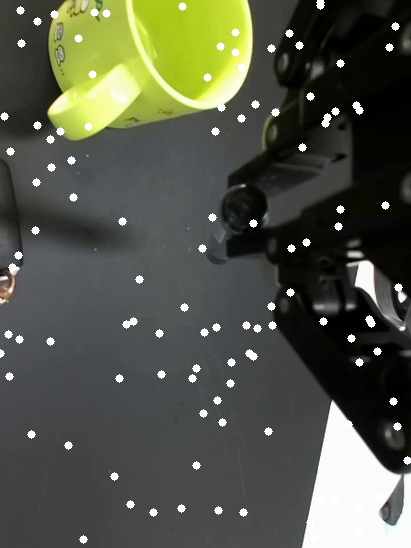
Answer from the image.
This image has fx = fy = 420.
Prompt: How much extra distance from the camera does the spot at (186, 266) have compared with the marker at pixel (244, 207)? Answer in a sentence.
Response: That's about 0.214 m.

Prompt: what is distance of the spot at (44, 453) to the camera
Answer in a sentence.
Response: It's 0.302 m away.

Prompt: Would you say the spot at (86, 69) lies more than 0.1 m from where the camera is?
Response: yes

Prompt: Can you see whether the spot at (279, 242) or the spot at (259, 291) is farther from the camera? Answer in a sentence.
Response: My answer is the spot at (259, 291).

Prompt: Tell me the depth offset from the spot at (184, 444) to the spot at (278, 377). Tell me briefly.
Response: Around 0.088 m deeper.

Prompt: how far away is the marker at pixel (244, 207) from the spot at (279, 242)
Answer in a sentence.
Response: It comes to 0.037 m.

